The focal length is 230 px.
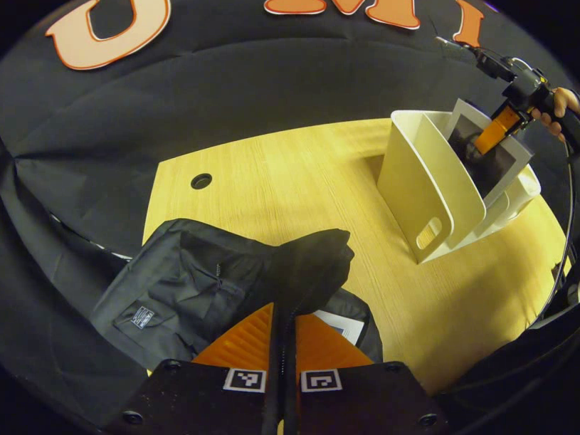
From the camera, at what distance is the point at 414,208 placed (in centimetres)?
37.1

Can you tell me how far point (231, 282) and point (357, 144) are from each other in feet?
1.711

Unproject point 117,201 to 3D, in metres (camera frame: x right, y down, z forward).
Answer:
(-0.610, -0.067, 0.641)

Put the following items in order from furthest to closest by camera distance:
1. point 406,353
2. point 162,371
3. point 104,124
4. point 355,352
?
1. point 104,124
2. point 406,353
3. point 355,352
4. point 162,371

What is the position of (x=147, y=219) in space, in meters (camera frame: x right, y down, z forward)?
(-0.365, 0.005, 0.504)

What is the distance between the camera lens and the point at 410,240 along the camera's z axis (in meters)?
0.406

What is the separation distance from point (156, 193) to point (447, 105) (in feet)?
3.337

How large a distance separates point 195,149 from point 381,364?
686mm

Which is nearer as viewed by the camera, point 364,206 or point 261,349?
point 261,349

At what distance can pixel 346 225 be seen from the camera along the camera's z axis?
450mm

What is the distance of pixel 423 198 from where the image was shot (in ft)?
1.084

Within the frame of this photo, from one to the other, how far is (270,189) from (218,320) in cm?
34.1

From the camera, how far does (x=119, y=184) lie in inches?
23.81

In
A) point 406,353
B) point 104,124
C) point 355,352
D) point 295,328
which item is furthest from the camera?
point 104,124

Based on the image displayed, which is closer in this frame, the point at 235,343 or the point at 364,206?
the point at 235,343

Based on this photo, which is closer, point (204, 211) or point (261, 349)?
point (261, 349)

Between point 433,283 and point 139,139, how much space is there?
80.0 cm

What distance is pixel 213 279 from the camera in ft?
1.039

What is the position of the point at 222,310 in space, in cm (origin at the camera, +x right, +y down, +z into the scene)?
(-9.5, 15.1, 28.8)

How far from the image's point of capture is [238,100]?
48.0 centimetres

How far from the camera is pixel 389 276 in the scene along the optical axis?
380mm

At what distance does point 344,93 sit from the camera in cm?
52.4

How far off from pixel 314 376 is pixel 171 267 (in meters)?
0.339
